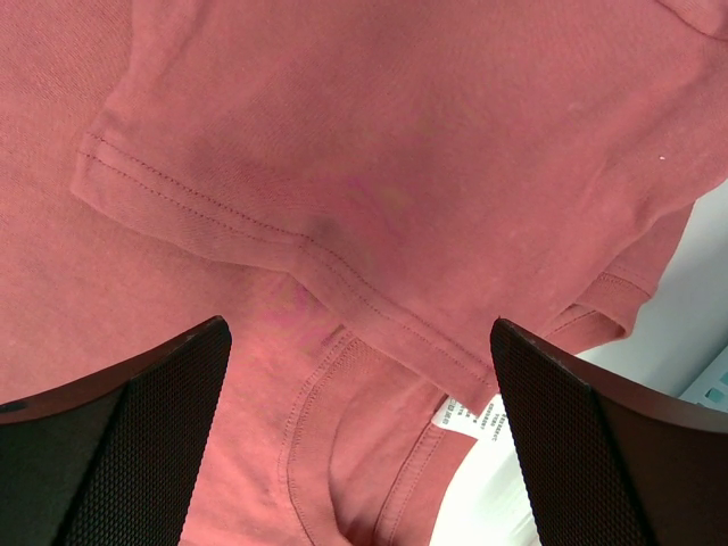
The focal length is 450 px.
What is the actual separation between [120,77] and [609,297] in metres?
0.21

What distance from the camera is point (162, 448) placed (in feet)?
0.33

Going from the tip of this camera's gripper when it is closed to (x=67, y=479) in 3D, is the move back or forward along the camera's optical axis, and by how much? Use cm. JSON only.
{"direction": "back", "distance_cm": 8.0}

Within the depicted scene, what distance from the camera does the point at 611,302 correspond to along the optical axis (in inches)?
7.98

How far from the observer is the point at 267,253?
0.551ft

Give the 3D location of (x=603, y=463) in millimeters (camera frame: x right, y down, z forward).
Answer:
(43, 34, 79)

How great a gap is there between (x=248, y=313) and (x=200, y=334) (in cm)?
5.5

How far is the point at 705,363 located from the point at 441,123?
0.20 m

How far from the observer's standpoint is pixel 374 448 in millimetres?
219

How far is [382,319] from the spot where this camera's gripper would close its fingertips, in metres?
0.04

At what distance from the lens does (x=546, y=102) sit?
0.558ft

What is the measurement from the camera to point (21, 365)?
16.8 centimetres

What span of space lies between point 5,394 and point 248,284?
10.2cm

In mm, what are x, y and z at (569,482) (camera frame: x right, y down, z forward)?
(43, 44, 93)

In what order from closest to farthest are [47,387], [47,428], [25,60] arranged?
1. [47,428]
2. [25,60]
3. [47,387]

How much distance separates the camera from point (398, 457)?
225 millimetres

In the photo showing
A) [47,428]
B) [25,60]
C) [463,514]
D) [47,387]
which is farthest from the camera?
[463,514]

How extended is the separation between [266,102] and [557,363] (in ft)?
0.40

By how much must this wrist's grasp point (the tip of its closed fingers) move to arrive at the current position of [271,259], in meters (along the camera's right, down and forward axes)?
(-0.033, -0.023, 0.020)

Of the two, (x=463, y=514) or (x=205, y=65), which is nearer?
(x=205, y=65)

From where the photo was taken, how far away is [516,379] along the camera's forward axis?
4.91 inches

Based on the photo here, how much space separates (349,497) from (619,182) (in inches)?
7.68

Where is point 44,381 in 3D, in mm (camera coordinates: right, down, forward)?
(-125, 43, 172)

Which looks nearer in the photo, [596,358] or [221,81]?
[221,81]

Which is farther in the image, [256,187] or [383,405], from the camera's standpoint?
[383,405]

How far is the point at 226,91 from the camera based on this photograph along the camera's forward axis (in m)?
0.15

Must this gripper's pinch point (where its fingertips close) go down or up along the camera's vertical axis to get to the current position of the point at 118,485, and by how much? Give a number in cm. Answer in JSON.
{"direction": "down", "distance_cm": 2.2}
